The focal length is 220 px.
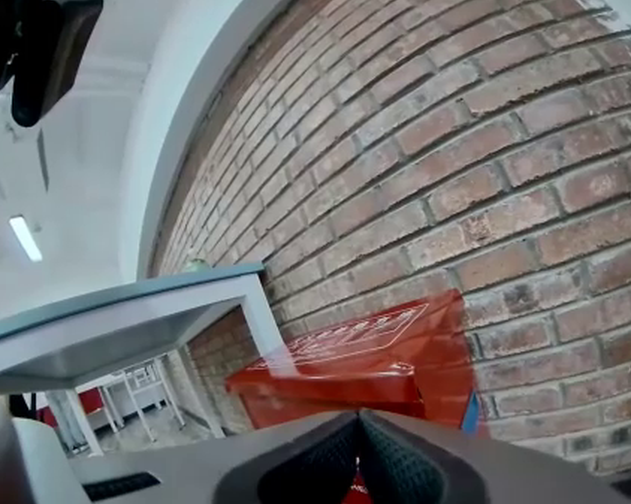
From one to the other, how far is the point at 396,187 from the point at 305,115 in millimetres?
297

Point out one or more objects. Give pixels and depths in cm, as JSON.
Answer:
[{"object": "box", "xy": [362, 356], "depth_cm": 17.8}, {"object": "brick wall", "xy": [549, 184], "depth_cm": 20.9}]

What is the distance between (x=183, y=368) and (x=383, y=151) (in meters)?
1.613

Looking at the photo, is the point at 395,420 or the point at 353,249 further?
the point at 353,249

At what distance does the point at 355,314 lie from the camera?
43.7cm

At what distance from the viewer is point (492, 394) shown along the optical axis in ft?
0.821

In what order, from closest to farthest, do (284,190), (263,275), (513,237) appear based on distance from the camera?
(513,237), (284,190), (263,275)

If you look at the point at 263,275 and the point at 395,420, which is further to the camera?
the point at 263,275

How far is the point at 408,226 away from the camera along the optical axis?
356 millimetres

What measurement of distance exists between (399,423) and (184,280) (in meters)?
0.506

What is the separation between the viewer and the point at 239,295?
0.554 m

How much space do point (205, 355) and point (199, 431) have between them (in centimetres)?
97.1

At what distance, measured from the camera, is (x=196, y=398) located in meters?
1.224

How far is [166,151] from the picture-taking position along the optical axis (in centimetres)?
92.7

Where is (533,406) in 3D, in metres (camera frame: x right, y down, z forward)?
(0.340, 0.232, 0.201)

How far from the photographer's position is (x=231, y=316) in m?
0.806

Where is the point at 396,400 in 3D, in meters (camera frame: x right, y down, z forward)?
(0.052, 0.097, 0.121)

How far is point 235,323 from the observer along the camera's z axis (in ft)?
2.586
